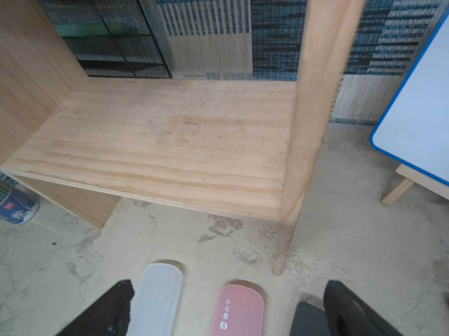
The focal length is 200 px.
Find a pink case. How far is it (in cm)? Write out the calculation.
Location: (238, 314)
Opposite edges: (212, 321), (261, 327)
Size in pixels = √((261 − 212)² + (327 − 321)²) = 49 px
True size ≈ 7.9 cm
Distance from the camera = focal length × true size ÷ size in pixels = 200 × 7.9 ÷ 49 = 32.2 cm
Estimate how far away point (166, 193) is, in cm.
21.8
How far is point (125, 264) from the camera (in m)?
0.402
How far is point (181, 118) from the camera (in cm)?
28.2
